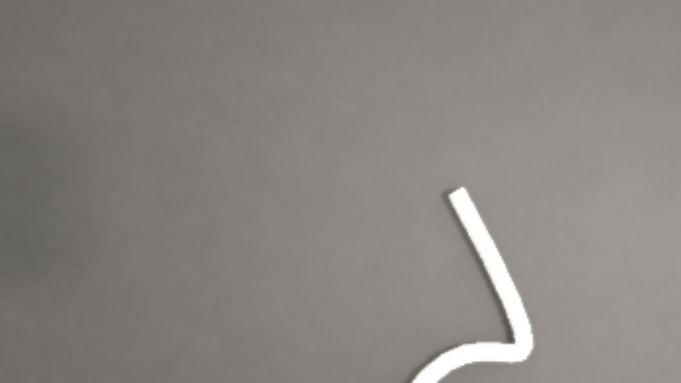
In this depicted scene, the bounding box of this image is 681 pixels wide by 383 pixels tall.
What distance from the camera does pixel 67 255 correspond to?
0.157 m

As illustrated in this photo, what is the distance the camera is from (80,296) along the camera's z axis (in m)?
0.155

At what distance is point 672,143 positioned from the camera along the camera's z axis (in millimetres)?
137

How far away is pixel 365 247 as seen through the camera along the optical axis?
0.146 meters

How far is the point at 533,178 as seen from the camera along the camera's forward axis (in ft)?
0.464

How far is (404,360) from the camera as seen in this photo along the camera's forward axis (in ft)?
0.461

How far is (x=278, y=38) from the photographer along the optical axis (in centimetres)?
15.6

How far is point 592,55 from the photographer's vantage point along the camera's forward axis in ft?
0.470

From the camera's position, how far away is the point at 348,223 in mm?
147
